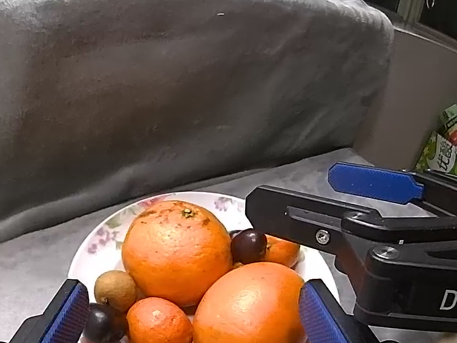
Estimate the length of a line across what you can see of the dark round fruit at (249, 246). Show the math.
Real span ≈ 2.3 cm
Endpoints: (231, 246), (267, 246)
Span in the image = 267 - 231 = 36 px
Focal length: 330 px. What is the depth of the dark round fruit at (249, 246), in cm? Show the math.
Distance = focal length × real span / span in the image = 330 × 2.3 / 36 = 21.1 cm
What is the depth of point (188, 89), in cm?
26.5
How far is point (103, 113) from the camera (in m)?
0.238
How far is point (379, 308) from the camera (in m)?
0.073
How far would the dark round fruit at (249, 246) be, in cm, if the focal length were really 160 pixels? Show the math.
Distance = focal length × real span / span in the image = 160 × 2.3 / 36 = 10.2 cm
